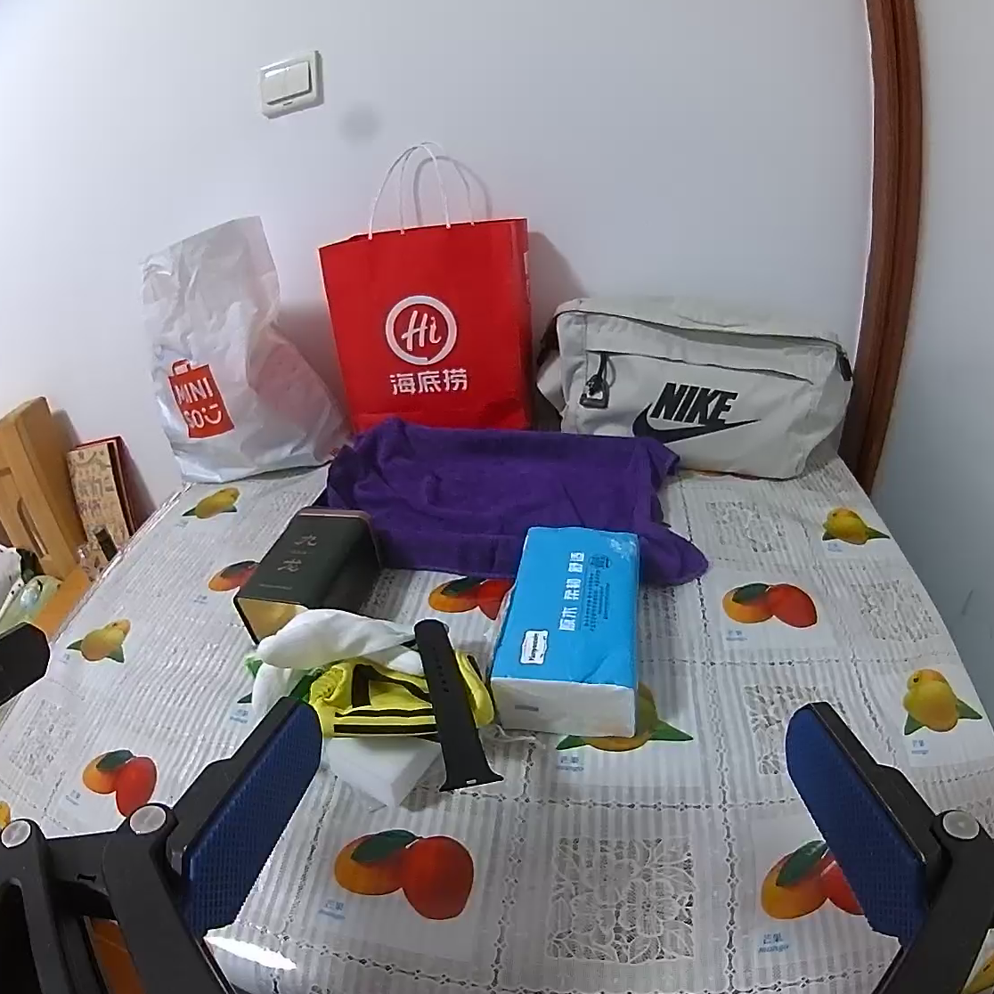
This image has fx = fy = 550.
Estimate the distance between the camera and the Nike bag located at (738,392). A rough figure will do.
57 cm
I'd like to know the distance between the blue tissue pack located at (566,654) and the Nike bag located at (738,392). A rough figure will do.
39 cm
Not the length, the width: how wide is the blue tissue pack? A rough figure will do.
9 cm
